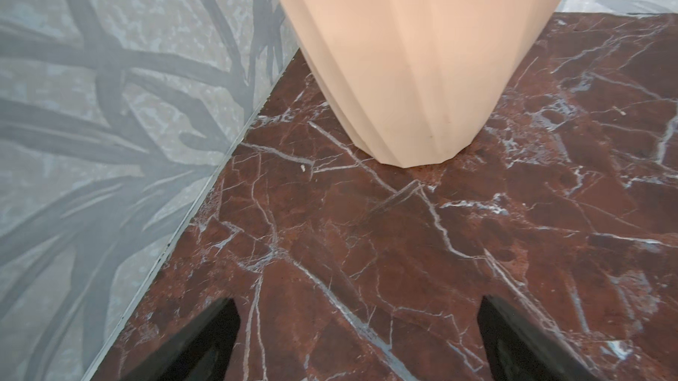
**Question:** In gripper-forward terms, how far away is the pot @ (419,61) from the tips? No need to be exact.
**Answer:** Roughly 3 inches.

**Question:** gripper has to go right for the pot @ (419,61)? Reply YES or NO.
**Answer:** YES.

